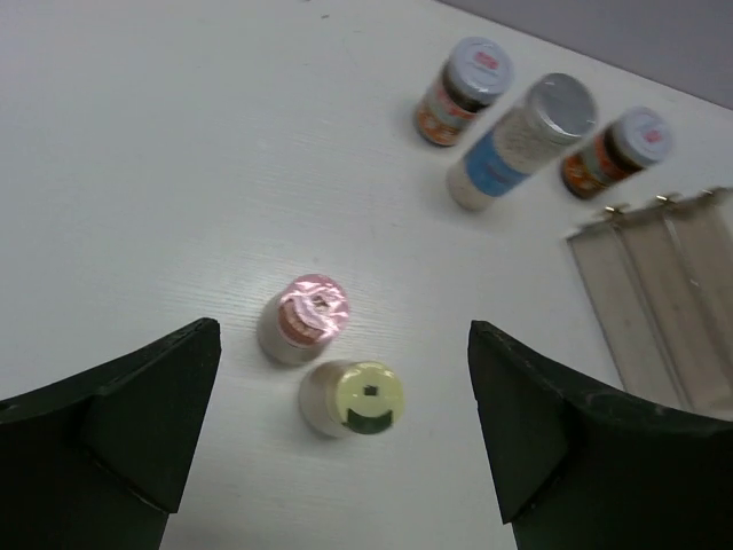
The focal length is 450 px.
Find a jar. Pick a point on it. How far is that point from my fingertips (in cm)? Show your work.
Where the fingertips would meet: at (341, 329), depth ≈ 14.9 cm
Jar: at (477, 73), depth ≈ 40.3 cm
Forward = object depth - fingertip depth = 40.3 - 14.9 = 25.4 cm
Right of the fingertips ≈ 11.3 cm
Down from the fingertips ≈ -20.2 cm
Total distance = √(forward² + right² + down²) = √(25.4² + 11.3² + (-20.2)²) = 34.4 cm
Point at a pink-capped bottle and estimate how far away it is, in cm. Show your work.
Pixel: (306, 315)
Opposite edges: (278, 295), (327, 344)
Apparent size = √((327 - 278)² + (344 - 295)²) = 69 px
Physical size ≈ 4.6 cm
Distance from the camera = focal length · physical size / apparent size = 450 · 4.6 / 69 = 30.0 cm
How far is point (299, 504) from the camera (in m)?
0.364
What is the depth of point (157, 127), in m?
0.409
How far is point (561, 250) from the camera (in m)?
0.500
